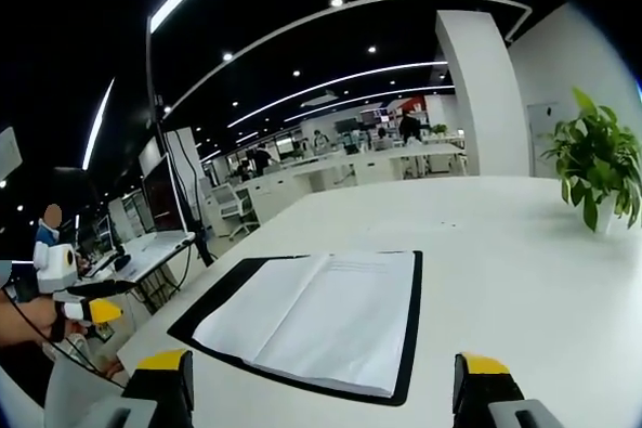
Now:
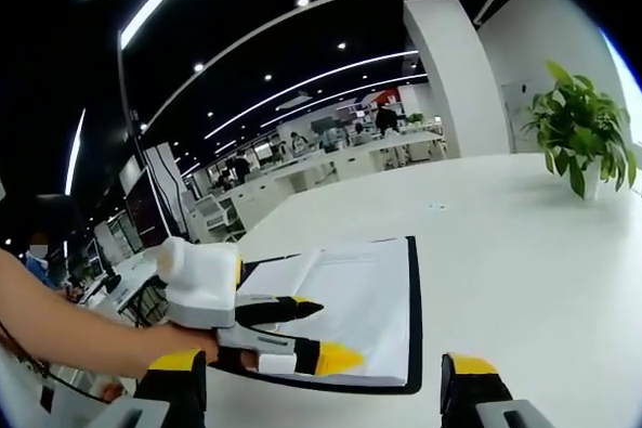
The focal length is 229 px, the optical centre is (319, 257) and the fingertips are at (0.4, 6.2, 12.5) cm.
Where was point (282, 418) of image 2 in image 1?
[274, 413]
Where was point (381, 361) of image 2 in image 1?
[372, 371]
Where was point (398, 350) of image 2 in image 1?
[390, 362]
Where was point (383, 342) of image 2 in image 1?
[377, 353]
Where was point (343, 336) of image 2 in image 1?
[340, 342]
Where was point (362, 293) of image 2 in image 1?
[363, 302]
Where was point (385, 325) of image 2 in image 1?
[381, 336]
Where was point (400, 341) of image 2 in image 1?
[392, 354]
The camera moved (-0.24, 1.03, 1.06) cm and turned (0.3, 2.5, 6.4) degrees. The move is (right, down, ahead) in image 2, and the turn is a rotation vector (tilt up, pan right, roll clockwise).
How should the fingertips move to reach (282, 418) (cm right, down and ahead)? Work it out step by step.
Match in image 1: (274, 413)
Lens distortion: too large to triangulate
Depth by eye ≈ 20.5 cm
Right of the camera ≈ -4.2 cm
Down from the camera ≈ 17.8 cm
From the fingertips = (right, down, depth) − fingertips = (-4.2, 17.8, 20.5) − (0.4, 6.2, 12.5) = (-4.6, 11.6, 8.0) cm
Between the fingers? no
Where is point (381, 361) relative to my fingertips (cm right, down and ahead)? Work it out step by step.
Match in image 1: (372, 371)
Lens distortion: too large to triangulate
Depth by eye ≈ 21.5 cm
Right of the camera ≈ 6.5 cm
Down from the camera ≈ 10.8 cm
From the fingertips = (right, down, depth) − fingertips = (6.5, 10.8, 21.5) − (0.4, 6.2, 12.5) = (6.1, 4.6, 9.0) cm
Between the fingers? no
